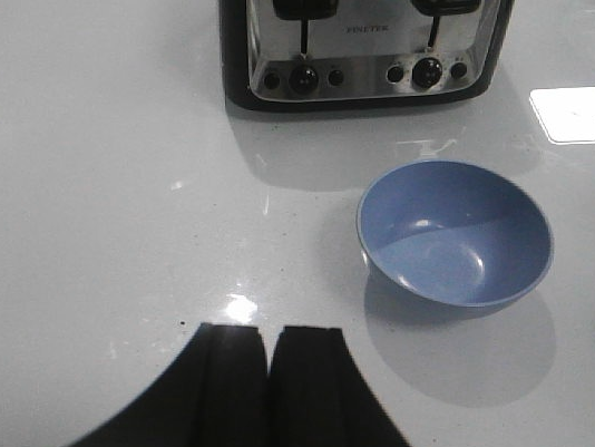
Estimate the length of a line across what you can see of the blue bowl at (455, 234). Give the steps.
Actual size ≈ 13.3 cm
Edges: (358, 209), (550, 257)
Apparent size = √((550 - 358)² + (257 - 209)²) = 198 px
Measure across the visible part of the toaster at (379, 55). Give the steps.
Actual size ≈ 25.5 cm
Edges: (222, 55), (498, 55)
Apparent size = 498 - 222 = 276 px
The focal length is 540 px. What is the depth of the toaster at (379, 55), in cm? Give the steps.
Distance from the camera = focal length × actual size / apparent size = 540 × 25.5 / 276 = 49.9 cm
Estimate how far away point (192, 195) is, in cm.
48.8
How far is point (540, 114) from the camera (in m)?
0.543
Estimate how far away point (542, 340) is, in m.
0.394
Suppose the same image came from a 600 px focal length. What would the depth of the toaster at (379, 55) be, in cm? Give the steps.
Distance from the camera = focal length × actual size / apparent size = 600 × 25.5 / 276 = 55.4 cm
